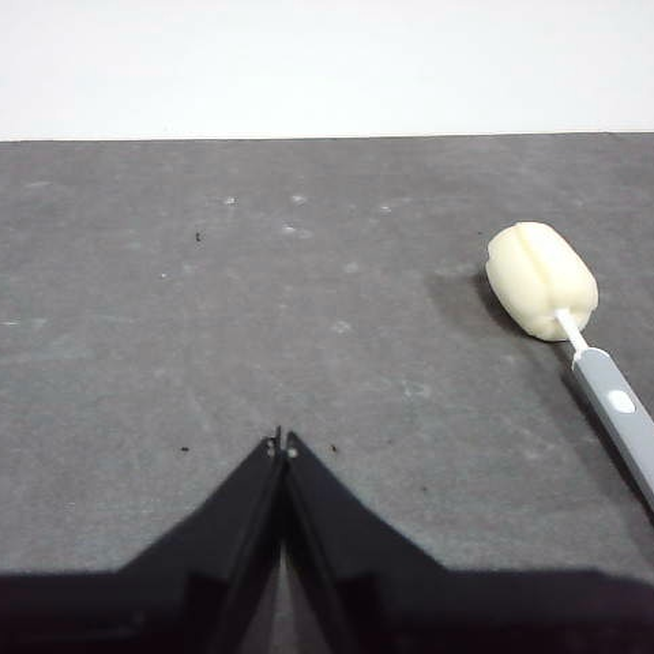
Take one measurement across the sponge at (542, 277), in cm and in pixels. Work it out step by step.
Physical span: about 5.2 cm
Opposite edges: (504, 307), (576, 253)
Span in the image = sqrt((576 - 504)^2 + (307 - 253)^2) = 90 px
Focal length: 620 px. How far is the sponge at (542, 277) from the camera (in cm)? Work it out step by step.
Distance from the camera = focal length * physical span / span in the image = 620 * 5.2 / 90 = 35.8 cm
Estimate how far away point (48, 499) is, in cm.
26.9
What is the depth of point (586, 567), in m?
0.246
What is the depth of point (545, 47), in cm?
70.7
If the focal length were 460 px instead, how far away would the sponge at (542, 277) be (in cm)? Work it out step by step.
Distance from the camera = focal length * physical span / span in the image = 460 * 5.2 / 90 = 26.6 cm
